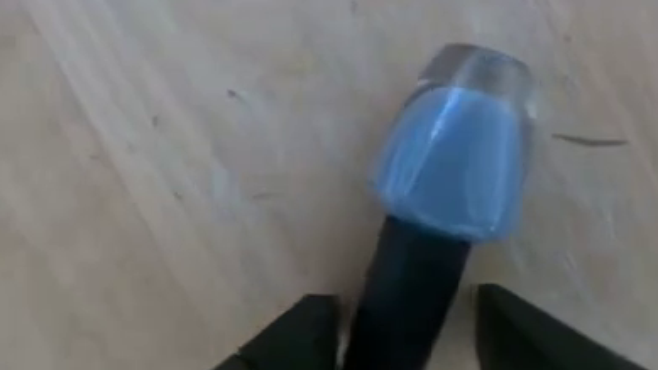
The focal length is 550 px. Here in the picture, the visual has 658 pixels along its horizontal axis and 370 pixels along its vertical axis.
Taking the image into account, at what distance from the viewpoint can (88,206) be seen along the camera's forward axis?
0.107 metres

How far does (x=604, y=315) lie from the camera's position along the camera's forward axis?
3.89 inches

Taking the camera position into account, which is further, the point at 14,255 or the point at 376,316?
the point at 14,255

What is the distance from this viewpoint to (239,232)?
0.342ft

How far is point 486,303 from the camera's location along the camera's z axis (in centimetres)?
9.7

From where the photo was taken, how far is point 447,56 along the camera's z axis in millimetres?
98

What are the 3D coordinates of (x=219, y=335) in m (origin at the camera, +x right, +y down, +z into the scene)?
(-0.021, 0.029, 0.106)

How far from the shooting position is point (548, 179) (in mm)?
98

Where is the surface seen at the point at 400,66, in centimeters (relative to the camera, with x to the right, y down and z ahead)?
(1.3, -2.1, 10.0)

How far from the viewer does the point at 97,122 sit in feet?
0.346

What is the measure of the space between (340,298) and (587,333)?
4.7 cm

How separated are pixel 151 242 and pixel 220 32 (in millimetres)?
42

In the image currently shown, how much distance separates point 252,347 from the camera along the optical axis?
0.076m

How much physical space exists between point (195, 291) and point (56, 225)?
0.030 metres

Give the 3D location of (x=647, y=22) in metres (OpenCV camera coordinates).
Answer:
(0.056, -0.029, 0.095)

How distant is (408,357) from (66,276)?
0.224ft

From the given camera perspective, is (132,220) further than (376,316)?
Yes

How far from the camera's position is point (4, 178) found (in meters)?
0.108

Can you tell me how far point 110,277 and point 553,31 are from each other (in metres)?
0.095

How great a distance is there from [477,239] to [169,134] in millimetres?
59
